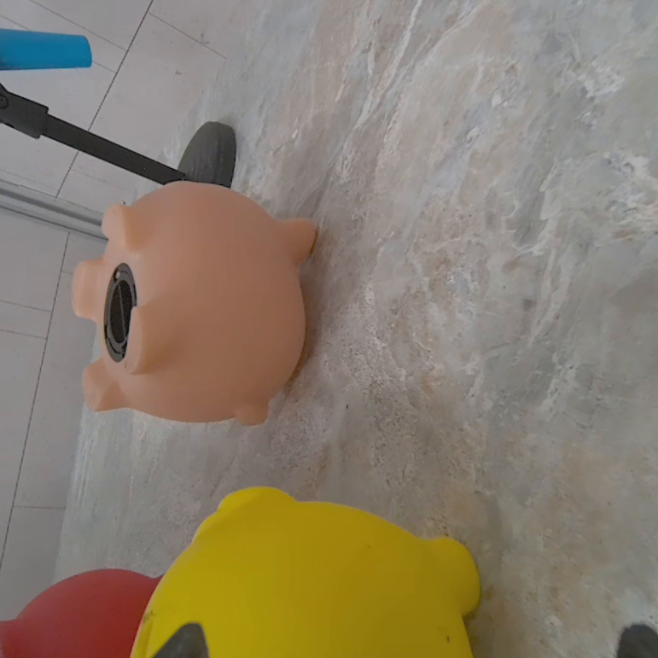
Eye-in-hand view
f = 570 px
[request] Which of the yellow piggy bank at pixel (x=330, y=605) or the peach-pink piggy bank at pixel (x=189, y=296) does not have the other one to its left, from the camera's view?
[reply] The peach-pink piggy bank.
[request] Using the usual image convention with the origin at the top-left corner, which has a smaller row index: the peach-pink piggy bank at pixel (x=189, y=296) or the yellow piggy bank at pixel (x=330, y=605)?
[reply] The peach-pink piggy bank.
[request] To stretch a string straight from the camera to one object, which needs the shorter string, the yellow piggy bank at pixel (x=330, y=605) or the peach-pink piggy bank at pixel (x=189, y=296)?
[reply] The yellow piggy bank.
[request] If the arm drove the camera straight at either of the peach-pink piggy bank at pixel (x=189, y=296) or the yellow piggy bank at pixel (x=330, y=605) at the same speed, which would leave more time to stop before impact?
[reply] The peach-pink piggy bank.
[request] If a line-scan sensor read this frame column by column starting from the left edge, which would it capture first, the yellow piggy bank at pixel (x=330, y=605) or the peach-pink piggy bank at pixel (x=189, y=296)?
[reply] The peach-pink piggy bank.
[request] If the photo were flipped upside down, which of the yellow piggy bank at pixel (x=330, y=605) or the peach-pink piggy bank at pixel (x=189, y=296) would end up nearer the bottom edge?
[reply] The peach-pink piggy bank.
